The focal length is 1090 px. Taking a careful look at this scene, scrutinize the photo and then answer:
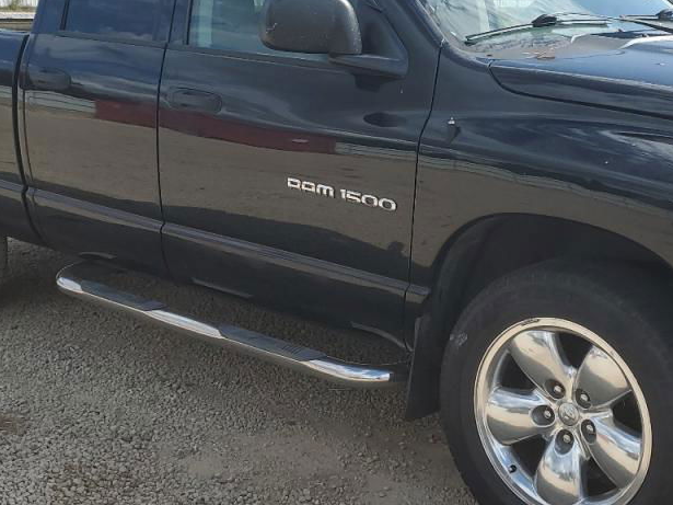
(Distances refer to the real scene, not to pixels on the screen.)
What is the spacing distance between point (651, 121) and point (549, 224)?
0.44m

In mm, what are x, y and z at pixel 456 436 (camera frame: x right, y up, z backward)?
(360, -547, -3245)

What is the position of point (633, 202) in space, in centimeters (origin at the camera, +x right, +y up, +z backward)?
(77, 13, -276)

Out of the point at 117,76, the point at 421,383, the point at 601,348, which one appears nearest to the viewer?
the point at 601,348

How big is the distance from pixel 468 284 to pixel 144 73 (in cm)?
152

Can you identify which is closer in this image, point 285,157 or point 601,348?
point 601,348

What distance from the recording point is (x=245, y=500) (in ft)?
11.8

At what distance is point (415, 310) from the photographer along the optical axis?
3387mm

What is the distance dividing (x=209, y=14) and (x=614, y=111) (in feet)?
5.58

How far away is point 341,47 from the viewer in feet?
11.0

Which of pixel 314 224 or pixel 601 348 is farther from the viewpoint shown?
pixel 314 224

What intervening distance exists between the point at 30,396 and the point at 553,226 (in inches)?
95.3

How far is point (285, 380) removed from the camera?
4589 millimetres

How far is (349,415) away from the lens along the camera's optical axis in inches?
167

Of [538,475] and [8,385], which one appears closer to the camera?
[538,475]

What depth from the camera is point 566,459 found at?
3.04m

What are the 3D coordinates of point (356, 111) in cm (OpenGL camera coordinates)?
(6, 44, -341)

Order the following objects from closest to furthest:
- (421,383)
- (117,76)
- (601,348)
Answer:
(601,348) < (421,383) < (117,76)

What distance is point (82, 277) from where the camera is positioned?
4.59m

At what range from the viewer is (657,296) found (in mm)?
2820

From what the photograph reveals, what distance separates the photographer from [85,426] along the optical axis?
4.23 metres

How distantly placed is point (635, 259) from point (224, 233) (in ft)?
5.09

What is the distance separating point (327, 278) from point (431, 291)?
1.38ft
